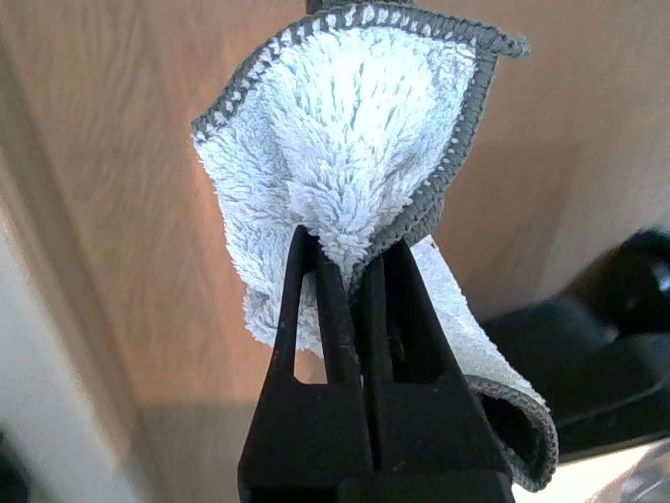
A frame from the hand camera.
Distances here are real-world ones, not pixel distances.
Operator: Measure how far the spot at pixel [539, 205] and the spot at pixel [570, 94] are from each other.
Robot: From the spot at pixel [539, 205] to the spot at pixel [570, 94] it is 11.1 centimetres.
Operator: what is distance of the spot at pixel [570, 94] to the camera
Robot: The spot at pixel [570, 94] lies at roughly 44.4 centimetres from the camera.
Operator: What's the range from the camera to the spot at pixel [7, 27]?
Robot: The spot at pixel [7, 27] is at a depth of 38.5 centimetres.
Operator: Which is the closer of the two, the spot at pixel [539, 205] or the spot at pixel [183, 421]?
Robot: Of the spot at pixel [539, 205] and the spot at pixel [183, 421], nearest the camera position is the spot at pixel [539, 205].
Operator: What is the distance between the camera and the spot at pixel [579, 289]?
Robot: In this image, the depth of the spot at pixel [579, 289] is roughly 57.6 centimetres.
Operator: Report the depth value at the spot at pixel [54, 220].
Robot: The camera is separated from the spot at pixel [54, 220] by 47.1 centimetres.
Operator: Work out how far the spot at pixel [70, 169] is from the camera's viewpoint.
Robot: The camera depth at the spot at pixel [70, 169] is 46.4 centimetres.
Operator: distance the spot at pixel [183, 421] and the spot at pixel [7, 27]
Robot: The spot at pixel [183, 421] and the spot at pixel [7, 27] are 53.3 centimetres apart.
